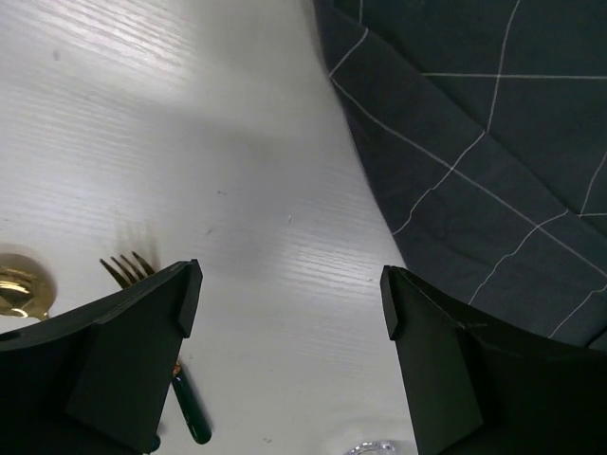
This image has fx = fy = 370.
**Question:** Is the spot at [387, 114] in excess of 10 in from the lens? (yes/no)
**Answer:** No

**Question:** In this picture, how far from the camera is the spot at [250, 326]?
**Answer:** 10.4 in

**Question:** How far are the spot at [143, 424] and the spot at [130, 38] from each other?
**Answer:** 6.5 in

**Question:** What's the distance to the spot at [119, 82] from the camera position?
**Answer:** 7.1 in

**Question:** Tell me how far it is between the spot at [387, 114] and the spot at [119, 82].
**Answer:** 5.6 in

**Question:** If I'm looking through this camera, how far away is the spot at [478, 83]?
**Answer:** 8.5 in

